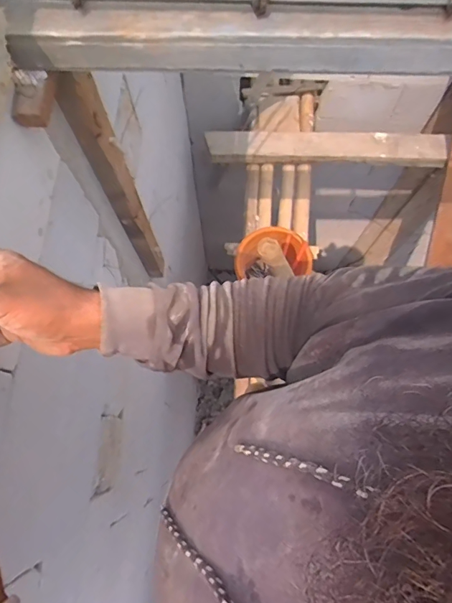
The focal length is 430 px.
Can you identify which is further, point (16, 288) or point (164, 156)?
point (164, 156)

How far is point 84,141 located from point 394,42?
1.588 feet

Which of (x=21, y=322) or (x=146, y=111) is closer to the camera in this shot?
(x=21, y=322)

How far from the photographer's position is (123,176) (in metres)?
0.834

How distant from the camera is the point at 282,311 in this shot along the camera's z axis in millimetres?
430

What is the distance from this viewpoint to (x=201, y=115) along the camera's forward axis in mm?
1967

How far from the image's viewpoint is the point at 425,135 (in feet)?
5.719

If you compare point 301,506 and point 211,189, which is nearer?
point 301,506

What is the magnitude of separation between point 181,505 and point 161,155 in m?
1.987

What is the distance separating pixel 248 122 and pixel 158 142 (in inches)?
17.85

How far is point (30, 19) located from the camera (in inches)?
17.96

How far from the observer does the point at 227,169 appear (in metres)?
2.387

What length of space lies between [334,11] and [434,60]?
0.128 meters

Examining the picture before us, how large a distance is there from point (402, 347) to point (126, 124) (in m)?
0.905

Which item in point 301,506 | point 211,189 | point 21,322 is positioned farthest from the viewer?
point 211,189

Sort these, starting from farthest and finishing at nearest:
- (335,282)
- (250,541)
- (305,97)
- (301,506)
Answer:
(305,97)
(335,282)
(250,541)
(301,506)

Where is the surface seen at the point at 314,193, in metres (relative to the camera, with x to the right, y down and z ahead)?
(0.554, -0.675, 2.679)

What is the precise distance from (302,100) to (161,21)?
1.549 meters

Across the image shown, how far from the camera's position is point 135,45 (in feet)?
1.516

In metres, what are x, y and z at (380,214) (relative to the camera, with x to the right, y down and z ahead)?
(0.995, -0.561, 2.759)

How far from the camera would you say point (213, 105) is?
1908 millimetres

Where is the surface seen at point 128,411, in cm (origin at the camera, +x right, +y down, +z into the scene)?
(-38.0, 43.0, 167.5)

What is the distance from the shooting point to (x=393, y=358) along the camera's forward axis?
0.267m
